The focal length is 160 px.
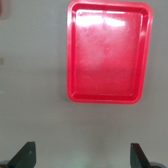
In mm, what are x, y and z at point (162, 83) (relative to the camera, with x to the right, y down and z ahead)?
(288, -3, 573)

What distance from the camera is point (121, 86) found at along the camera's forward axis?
22.80 inches

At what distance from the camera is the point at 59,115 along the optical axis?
24.52 inches

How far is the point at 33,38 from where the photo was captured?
0.551 meters

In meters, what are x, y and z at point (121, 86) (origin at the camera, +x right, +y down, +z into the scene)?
(0.135, 0.009, 0.579)

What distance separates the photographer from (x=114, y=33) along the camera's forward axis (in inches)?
20.97

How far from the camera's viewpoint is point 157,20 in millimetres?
518

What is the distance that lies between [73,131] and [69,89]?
0.611 ft

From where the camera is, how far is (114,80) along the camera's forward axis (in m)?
0.575

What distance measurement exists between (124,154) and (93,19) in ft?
1.789

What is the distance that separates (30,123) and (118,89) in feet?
1.188

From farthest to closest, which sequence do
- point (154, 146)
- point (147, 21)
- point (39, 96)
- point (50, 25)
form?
point (154, 146) > point (39, 96) > point (50, 25) > point (147, 21)

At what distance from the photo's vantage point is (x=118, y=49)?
54.6 centimetres

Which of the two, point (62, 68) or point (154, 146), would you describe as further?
point (154, 146)

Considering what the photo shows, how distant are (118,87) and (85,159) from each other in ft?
1.122

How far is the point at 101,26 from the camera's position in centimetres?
52.9

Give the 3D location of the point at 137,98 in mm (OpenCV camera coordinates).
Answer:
(189, 50, 554)

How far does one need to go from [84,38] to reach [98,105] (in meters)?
0.245

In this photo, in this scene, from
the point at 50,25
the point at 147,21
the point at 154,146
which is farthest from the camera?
the point at 154,146

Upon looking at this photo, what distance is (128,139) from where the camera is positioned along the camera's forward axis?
64.2cm

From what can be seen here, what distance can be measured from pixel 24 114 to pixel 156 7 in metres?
0.598

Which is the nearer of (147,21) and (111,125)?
(147,21)

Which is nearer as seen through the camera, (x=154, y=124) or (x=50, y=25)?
(x=50, y=25)
